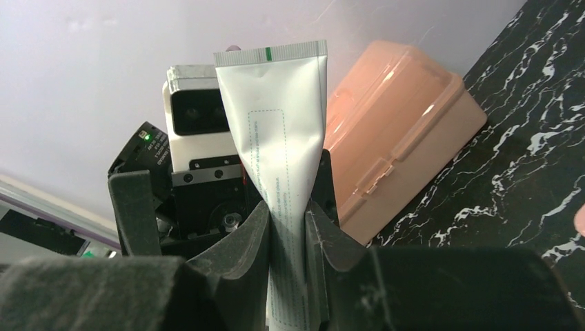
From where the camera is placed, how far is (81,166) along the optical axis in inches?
26.97

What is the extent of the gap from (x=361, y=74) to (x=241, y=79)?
1.569ft

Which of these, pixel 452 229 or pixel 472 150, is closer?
pixel 452 229

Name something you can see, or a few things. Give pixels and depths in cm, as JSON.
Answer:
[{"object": "white toothpaste tube", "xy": [279, 123], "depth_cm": 13.0}]

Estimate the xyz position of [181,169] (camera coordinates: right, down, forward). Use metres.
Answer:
(-0.077, 0.001, 0.204)

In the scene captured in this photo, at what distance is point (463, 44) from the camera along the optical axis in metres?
0.67

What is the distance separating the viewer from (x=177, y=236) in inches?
8.03

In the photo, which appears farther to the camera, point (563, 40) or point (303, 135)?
point (563, 40)

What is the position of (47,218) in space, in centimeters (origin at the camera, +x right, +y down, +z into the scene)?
(-54.6, 11.0, 65.6)

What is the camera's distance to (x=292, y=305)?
12.8 cm

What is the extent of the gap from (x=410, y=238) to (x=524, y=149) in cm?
22.9

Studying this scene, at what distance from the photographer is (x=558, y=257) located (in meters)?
0.34

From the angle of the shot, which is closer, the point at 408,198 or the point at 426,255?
the point at 426,255

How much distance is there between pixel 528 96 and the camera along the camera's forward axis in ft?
1.60

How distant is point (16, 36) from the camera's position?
22.86 inches

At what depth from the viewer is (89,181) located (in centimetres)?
70.1

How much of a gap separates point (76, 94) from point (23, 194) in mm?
259

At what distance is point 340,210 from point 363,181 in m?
0.07
